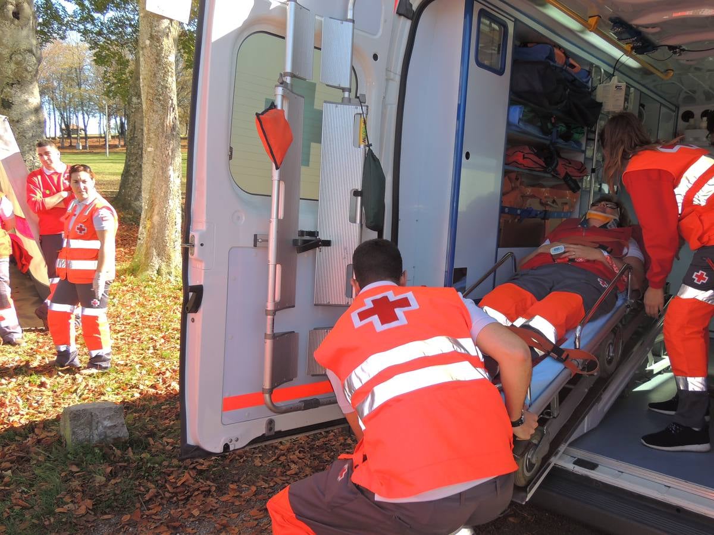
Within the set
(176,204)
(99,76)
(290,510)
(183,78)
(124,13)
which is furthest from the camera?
(99,76)

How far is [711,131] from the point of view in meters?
5.58

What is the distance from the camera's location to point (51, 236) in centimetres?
581

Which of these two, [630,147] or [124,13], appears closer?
[630,147]

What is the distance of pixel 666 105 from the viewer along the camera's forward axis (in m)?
6.69

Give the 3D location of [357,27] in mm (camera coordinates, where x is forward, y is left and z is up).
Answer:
(2939, -2, 1258)

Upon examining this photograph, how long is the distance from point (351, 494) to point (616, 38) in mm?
4198

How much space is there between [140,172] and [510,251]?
10.8 m

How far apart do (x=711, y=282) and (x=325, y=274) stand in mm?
1997

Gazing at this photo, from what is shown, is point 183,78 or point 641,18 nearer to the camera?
point 641,18

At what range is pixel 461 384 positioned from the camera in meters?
1.70

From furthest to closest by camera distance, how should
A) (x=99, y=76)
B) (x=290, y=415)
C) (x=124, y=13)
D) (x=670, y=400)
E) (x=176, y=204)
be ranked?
(x=99, y=76), (x=124, y=13), (x=176, y=204), (x=670, y=400), (x=290, y=415)

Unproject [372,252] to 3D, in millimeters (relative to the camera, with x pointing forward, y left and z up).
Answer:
(2074, -58, 54)

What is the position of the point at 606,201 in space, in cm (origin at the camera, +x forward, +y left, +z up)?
(441, -196, 52)

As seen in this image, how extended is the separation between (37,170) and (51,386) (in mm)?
2239

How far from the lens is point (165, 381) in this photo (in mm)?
4973

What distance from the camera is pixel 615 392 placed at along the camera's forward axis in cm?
340

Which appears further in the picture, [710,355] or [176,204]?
[176,204]

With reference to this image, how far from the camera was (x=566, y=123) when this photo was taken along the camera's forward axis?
16.5ft

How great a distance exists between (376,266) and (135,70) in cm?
1213

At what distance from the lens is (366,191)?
114 inches

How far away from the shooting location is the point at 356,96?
3012 millimetres

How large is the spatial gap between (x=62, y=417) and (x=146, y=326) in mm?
2850
